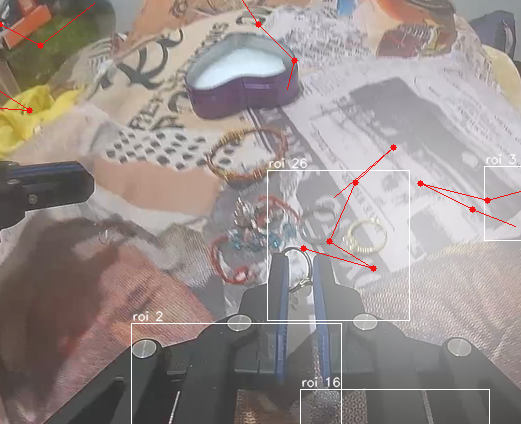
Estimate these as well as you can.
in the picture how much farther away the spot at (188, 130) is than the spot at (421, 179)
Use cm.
Around 8.9 centimetres
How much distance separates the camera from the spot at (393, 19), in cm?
Around 45.4 centimetres
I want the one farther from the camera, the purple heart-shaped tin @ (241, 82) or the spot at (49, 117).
The spot at (49, 117)
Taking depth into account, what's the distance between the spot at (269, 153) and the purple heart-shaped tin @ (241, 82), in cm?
Around 7.9 centimetres
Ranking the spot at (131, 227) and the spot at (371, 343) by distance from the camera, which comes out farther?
The spot at (131, 227)
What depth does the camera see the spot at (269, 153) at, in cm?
Around 20.5 centimetres
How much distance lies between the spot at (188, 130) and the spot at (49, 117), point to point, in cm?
Around 46.0 centimetres
